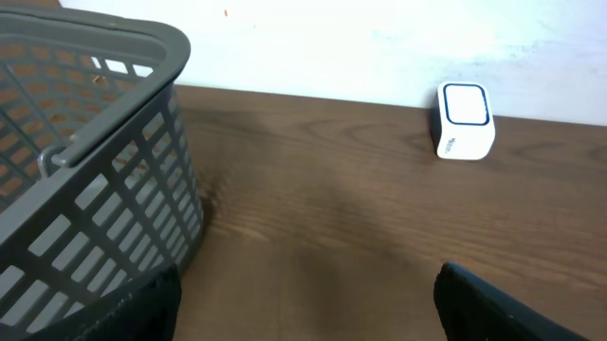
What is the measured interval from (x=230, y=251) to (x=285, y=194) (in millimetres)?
121

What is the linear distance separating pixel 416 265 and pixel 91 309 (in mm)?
414

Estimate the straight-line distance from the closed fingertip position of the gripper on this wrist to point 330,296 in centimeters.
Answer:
32.1

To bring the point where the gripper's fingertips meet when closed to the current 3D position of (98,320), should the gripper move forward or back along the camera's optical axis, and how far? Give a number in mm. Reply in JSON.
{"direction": "back", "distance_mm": 33}

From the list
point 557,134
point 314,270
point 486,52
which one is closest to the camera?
point 314,270

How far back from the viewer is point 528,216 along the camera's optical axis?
1.522ft

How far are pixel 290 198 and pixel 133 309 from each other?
0.41 metres

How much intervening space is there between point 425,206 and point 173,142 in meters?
0.37

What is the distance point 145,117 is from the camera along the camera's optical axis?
239 mm

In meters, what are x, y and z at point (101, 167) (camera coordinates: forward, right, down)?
(0.207, -0.138, -0.002)

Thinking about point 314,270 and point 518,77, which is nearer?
point 314,270

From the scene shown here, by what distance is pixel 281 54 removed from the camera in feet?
1.97

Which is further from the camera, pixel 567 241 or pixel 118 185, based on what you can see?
pixel 567 241

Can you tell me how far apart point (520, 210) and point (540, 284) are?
116mm

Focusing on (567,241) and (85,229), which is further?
(567,241)

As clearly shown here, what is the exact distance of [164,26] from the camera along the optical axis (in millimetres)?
269

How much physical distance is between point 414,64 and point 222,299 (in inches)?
19.83

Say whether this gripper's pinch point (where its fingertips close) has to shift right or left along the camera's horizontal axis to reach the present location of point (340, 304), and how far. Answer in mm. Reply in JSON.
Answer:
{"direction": "right", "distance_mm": 45}

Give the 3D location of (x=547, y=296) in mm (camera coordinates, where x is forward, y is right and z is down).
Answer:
(389, 309, 161)

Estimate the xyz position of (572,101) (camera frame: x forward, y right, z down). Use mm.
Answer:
(561, 491, -127)

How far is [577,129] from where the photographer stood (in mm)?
587

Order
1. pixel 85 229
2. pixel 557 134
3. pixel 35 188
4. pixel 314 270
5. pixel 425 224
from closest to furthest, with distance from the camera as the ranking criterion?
1. pixel 35 188
2. pixel 85 229
3. pixel 314 270
4. pixel 425 224
5. pixel 557 134

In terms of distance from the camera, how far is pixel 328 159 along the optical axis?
1.774 feet

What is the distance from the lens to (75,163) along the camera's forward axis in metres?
0.18

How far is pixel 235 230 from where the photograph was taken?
451mm

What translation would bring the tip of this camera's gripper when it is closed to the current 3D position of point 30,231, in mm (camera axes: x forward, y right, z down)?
(75, -153, 0)

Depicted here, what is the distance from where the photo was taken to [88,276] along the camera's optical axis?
0.758 ft
